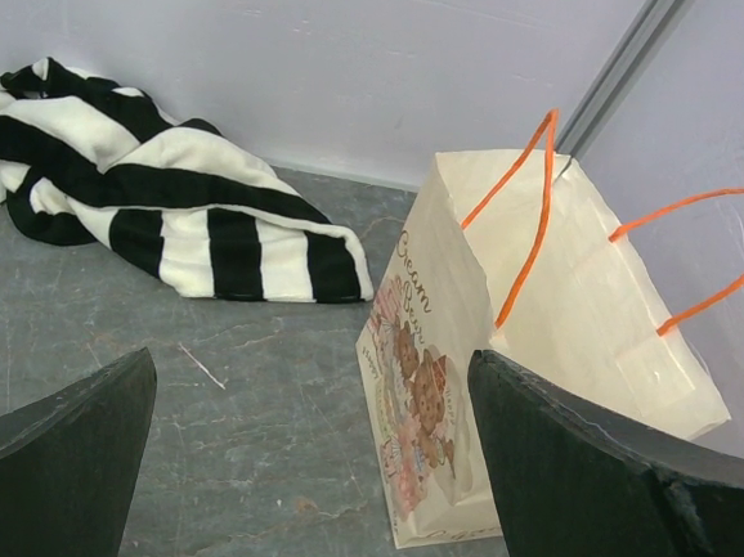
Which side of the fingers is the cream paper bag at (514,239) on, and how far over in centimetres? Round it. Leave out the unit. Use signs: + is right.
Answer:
15
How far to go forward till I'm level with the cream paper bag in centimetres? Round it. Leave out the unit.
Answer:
22
